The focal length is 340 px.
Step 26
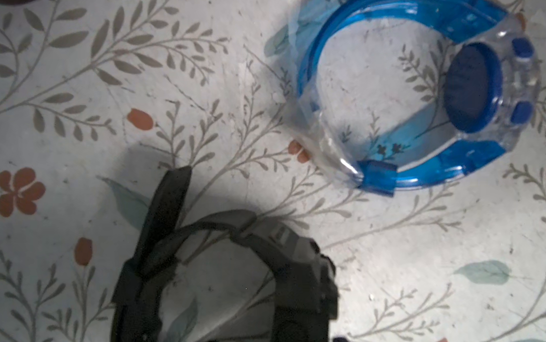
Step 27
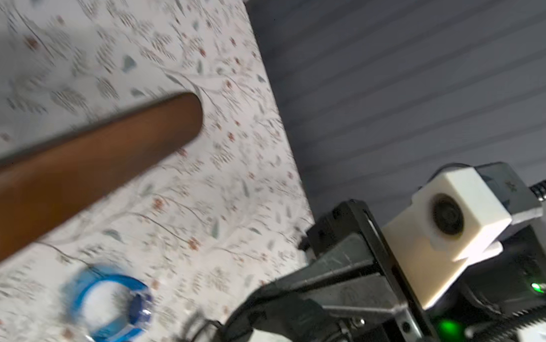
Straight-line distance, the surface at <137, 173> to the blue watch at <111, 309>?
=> 18.4 cm
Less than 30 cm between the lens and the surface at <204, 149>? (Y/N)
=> N
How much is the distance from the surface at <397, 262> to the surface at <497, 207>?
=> 7.2 cm
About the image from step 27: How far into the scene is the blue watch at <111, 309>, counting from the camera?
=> 35.5 cm
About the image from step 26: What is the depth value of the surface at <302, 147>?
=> 12.2 cm
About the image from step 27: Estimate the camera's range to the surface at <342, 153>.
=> 79.3 cm
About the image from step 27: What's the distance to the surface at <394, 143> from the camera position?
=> 73.5 cm
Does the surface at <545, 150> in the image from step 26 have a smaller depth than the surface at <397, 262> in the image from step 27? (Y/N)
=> Y
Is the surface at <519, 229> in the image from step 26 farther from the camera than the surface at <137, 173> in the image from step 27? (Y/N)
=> N
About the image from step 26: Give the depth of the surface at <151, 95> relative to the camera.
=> 12.1 cm
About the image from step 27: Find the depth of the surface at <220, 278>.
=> 49.6 cm
